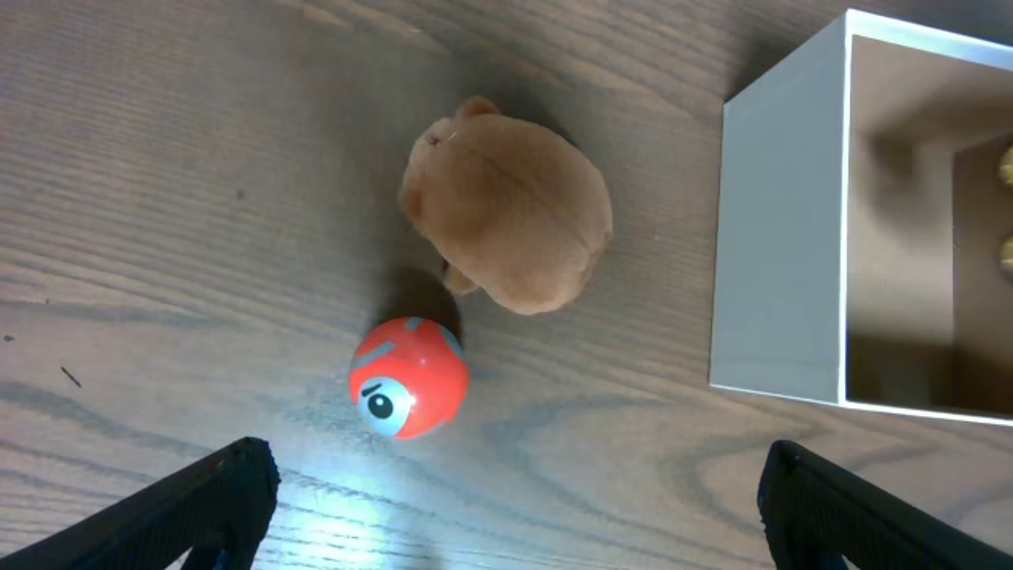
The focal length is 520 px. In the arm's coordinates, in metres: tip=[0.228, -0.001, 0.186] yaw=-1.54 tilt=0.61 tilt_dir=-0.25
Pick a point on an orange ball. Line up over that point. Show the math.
Orange ball: pixel (409, 369)
Spot straight below the gripper: (446, 398)
Gap right in the picture ≈ -0.018 m
Gap up in the picture ≈ 0.014 m
Picture right, in the arm's axes = (cos(yaw), sin(yaw)) = (cos(-1.54), sin(-1.54)) = (0.031, -1.000)
Picture up, in the arm's axes = (-sin(yaw), cos(yaw)) = (1.000, 0.031)
Move = gap right * picture right + gap up * picture up = -0.018 * (0.031, -1.000) + 0.014 * (1.000, 0.031) = (0.013, 0.018) m
New position = tip + move = (0.228, -0.001) + (0.013, 0.018) = (0.241, 0.017) m
Distance to move = sqrt(0.013^2 + 0.018^2) = 0.022 m
Lined up already (within 0.02 m)? 0.022 >= 0.02, so no
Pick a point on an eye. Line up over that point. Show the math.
Eye: pixel (385, 396)
Spot straight below the gripper: (446, 398)
Gap right in the picture ≈ -0.027 m
Gap up in the picture ≈ 0.001 m
Picture right, in the arm's axes = (cos(yaw), sin(yaw)) = (cos(-1.54), sin(-1.54)) = (0.031, -1.000)
Picture up, in the arm's axes = (-sin(yaw), cos(yaw)) = (1.000, 0.031)
Move = gap right * picture right + gap up * picture up = -0.027 * (0.031, -1.000) + 0.001 * (1.000, 0.031) = (0.000, 0.027) m
New position = tip + move = (0.228, -0.001) + (0.000, 0.027) = (0.228, 0.026) m
Distance to move = sqrt(0.000^2 + 0.027^2) = 0.027 m
Lined up already (within 0.02 m)? 0.027 >= 0.02, so no
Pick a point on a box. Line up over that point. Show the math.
Box: pixel (863, 290)
Spot straight below the gripper: (446, 398)
Gap right in the picture ≈ 0.280 m
Gap up in the picture ≈ 0.065 m
Picture right, in the arm's axes = (cos(yaw), sin(yaw)) = (cos(-1.54), sin(-1.54)) = (0.031, -1.000)
Picture up, in the arm's axes = (-sin(yaw), cos(yaw)) = (1.000, 0.031)
Move = gap right * picture right + gap up * picture up = 0.280 * (0.031, -1.000) + 0.065 * (1.000, 0.031) = (0.074, -0.278) m
New position = tip + move = (0.228, -0.001) + (0.074, -0.278) = (0.302, -0.279) m
Distance to move = sqrt(0.074^2 + (-0.278)^2) = 0.288 m
Lined up already (within 0.02 m)? 0.288 >= 0.02, so no
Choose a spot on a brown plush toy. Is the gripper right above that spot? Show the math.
Brown plush toy: pixel (504, 192)
Spot straight below the gripper: (446, 398)
Gap right in the picture ≈ 0.021 m
Gap up in the picture ≈ 0.091 m
Picture right, in the arm's axes = (cos(yaw), sin(yaw)) = (cos(-1.54), sin(-1.54)) = (0.031, -1.000)
Picture up, in the arm's axes = (-sin(yaw), cos(yaw)) = (1.000, 0.031)
Move = gap right * picture right + gap up * picture up = 0.021 * (0.031, -1.000) + 0.091 * (1.000, 0.031) = (0.092, -0.018) m
New position = tip + move = (0.228, -0.001) + (0.092, -0.018) = (0.320, -0.019) m
Distance to move = sqrt(0.092^2 + (-0.018)^2) = 0.094 m
Lined up (within 0.02 m)? 0.094 >= 0.02, so no
